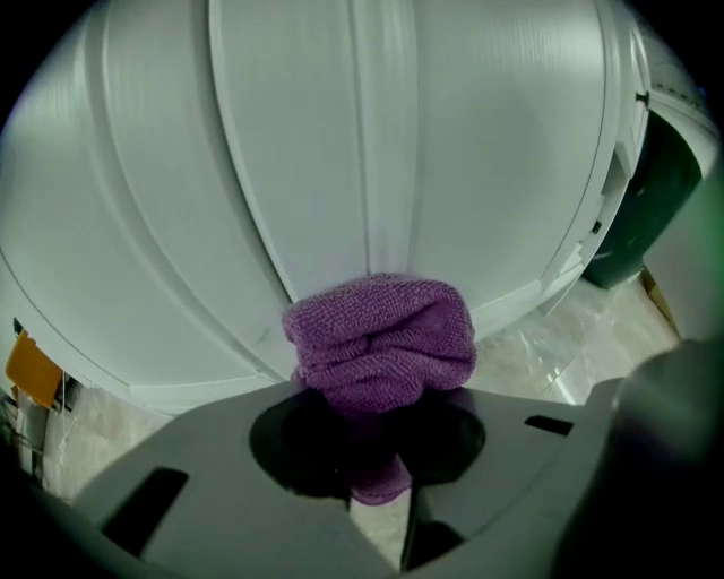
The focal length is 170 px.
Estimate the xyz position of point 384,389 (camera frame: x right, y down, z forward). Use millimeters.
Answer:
(9, 44, 67)

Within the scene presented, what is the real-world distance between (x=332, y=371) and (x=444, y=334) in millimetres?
54

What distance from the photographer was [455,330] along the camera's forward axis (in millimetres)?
75

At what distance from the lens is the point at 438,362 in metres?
0.072

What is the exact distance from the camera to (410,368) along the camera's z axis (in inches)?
2.67

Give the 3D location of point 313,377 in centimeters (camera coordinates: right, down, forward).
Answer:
(-2.2, 4.0, 7.0)

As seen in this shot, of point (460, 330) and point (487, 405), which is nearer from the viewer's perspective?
point (487, 405)

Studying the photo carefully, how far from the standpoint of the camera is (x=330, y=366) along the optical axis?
0.069 m

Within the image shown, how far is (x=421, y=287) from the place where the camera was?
0.076m

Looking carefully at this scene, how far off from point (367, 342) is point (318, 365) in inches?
0.95

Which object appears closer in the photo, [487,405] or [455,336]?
[487,405]

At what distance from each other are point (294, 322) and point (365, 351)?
33 mm

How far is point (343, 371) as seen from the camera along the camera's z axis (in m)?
0.068

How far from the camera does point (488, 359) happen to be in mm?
313

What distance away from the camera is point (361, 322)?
7.1 centimetres
